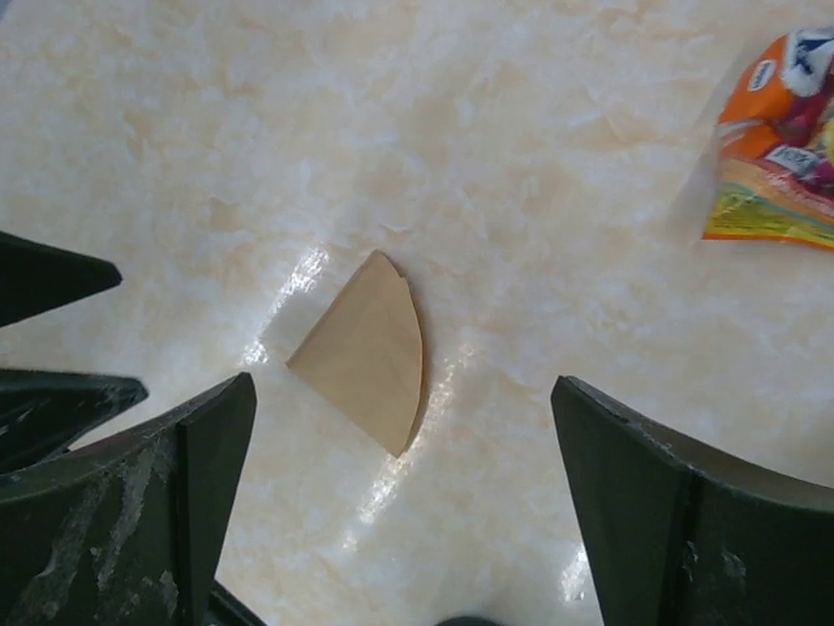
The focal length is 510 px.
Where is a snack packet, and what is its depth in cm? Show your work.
Pixel: (777, 118)
Edge pixels: (768, 47), (768, 239)
Size in pixels = 239 - 47 = 192 px
True size ~ 12.0 cm
Distance = focal length * true size / size in pixels = 510 * 12.0 / 192 = 31.9 cm
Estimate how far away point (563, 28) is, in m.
0.381
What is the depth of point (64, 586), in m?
0.067
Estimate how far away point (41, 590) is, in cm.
6.3
